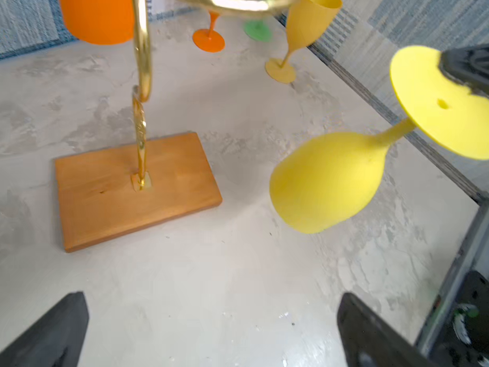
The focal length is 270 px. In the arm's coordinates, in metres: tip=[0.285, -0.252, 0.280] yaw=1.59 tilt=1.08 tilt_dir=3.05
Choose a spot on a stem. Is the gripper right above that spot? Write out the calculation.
Stem: pixel (389, 133)
Going straight down, the gripper lands at: (159, 340)
Error right in the picture ~ 0.141 m
Error up in the picture ~ 0.112 m
Picture right, in the arm's axes = (cos(yaw), sin(yaw)) = (cos(1.59), sin(1.59)) = (-0.019, 1.000)
Picture up, in the arm's axes = (-sin(yaw), cos(yaw)) = (-1.000, -0.019)
Move = error right * picture right + error up * picture up = 0.141 * (-0.019, 1.000) + 0.112 * (-1.000, -0.019) = (-0.115, 0.139) m
Target = tip + move = (0.285, -0.252) + (-0.115, 0.139) = (0.170, -0.113) m
Length of the move = sqrt((-0.115)**2 + 0.139**2) = 0.180 m
Lined up (within 0.02 m)? 0.180 >= 0.02, so no
